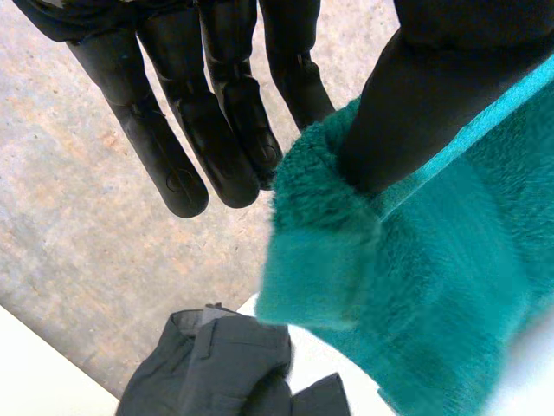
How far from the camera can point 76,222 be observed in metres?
0.600

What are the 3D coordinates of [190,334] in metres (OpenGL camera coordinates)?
(-0.136, -0.194, -0.531)

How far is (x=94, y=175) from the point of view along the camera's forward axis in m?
0.602

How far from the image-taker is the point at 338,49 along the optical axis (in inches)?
28.64

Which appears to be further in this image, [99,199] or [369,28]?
[369,28]

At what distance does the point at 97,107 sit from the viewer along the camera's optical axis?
593mm

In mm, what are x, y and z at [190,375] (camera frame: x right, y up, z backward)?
(-97, -183, -376)

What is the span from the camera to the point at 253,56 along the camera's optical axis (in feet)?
2.200

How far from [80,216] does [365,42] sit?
68.2 cm

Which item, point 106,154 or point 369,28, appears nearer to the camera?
point 106,154

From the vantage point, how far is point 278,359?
1.352 feet

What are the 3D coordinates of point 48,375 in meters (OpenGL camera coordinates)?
(-0.371, -0.266, -0.543)

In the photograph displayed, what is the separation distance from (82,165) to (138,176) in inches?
3.71

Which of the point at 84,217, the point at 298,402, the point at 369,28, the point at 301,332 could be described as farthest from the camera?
the point at 369,28

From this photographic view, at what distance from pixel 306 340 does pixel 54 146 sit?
1.720 ft

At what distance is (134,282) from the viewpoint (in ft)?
2.105

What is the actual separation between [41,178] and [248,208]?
0.367 metres

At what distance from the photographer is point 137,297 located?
645 mm

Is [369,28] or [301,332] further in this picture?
[369,28]

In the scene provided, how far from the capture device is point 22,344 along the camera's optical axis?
1.798 ft

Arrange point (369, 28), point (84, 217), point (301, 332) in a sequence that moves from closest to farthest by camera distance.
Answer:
point (301, 332) → point (84, 217) → point (369, 28)

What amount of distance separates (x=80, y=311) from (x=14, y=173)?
26.4 centimetres

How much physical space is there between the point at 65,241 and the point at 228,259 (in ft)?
0.974
